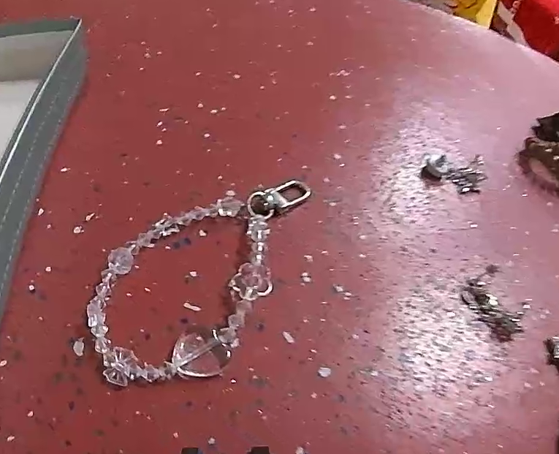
The image puts the polished metal clasp at column 266, row 203 at a depth of 0.19m.
Along the camera's viewing axis, the spot at column 408, row 273 is 0.18m out.
The distance from the camera to the red speckled tabletop at column 368, row 88 is 0.27m.
When the spot at column 521, row 379 and the spot at column 449, row 92 are compared by camera distance, the farther is the spot at column 449, row 92.
In camera coordinates, the spot at column 432, row 413 has a depth of 0.15m.
The estimated distance from the red speckled tabletop at column 368, row 88 to the polished metal clasp at column 266, row 203 is 0.13m.
As for the spot at column 245, row 352 and the spot at column 371, row 232, the farther away is the spot at column 371, row 232.
